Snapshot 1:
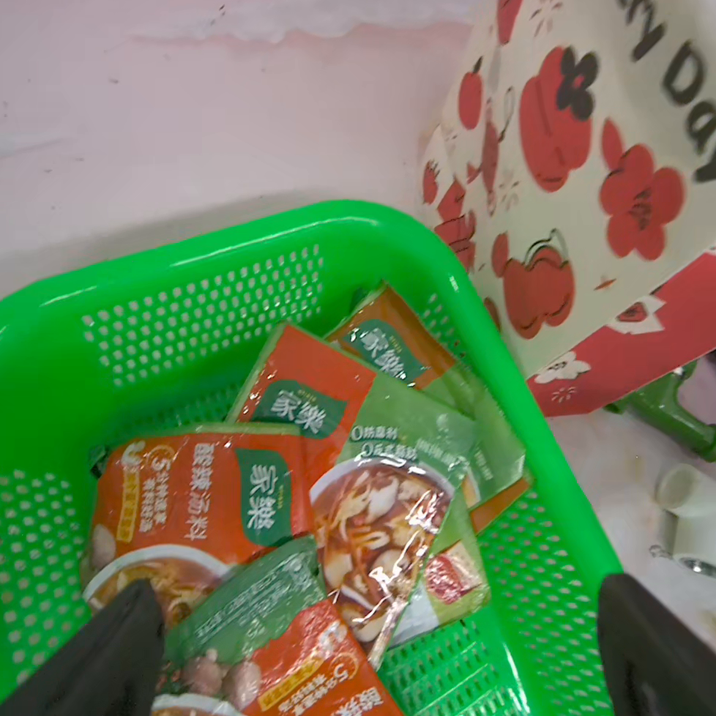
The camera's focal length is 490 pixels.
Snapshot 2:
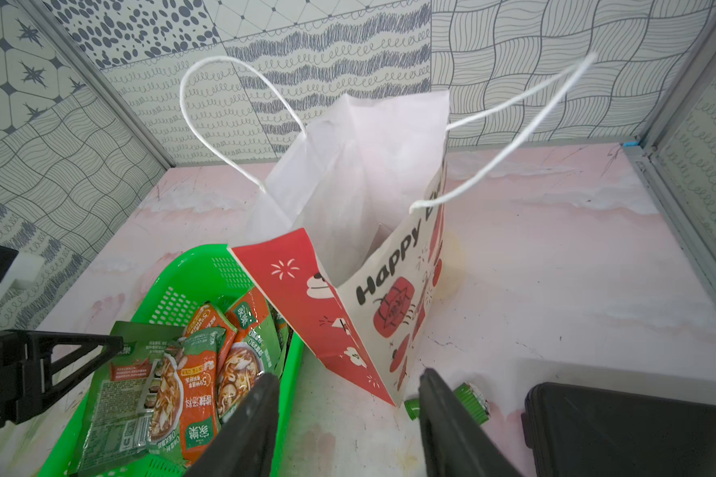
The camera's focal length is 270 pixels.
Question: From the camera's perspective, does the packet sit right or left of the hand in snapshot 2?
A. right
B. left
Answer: B

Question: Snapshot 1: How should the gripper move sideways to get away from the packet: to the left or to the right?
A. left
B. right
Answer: B

